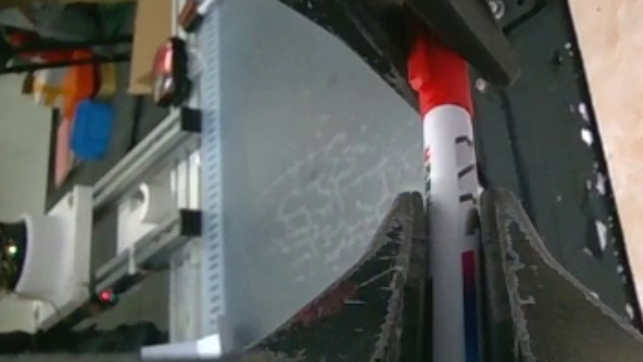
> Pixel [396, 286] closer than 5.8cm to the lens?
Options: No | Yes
No
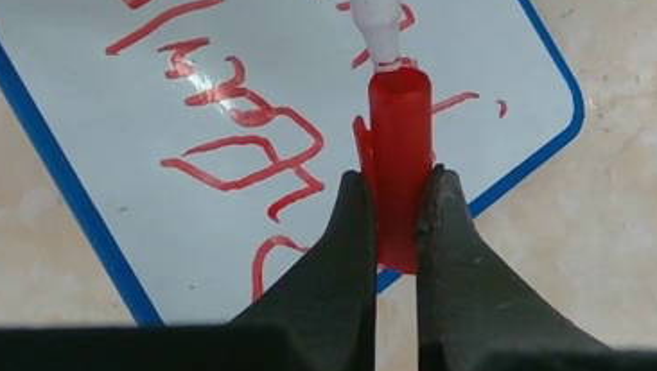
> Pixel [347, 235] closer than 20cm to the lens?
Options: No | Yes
Yes
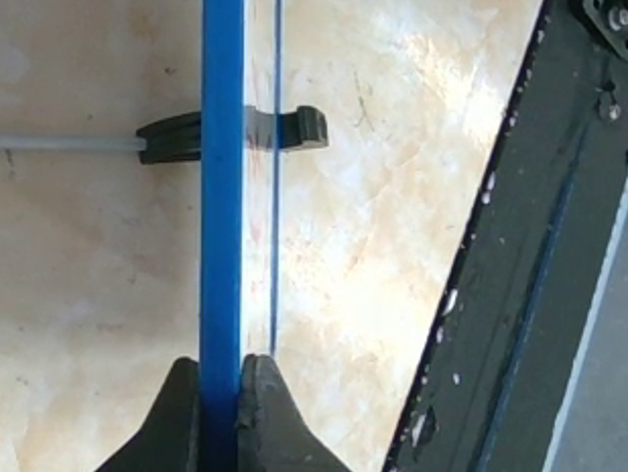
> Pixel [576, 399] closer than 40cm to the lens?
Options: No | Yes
No
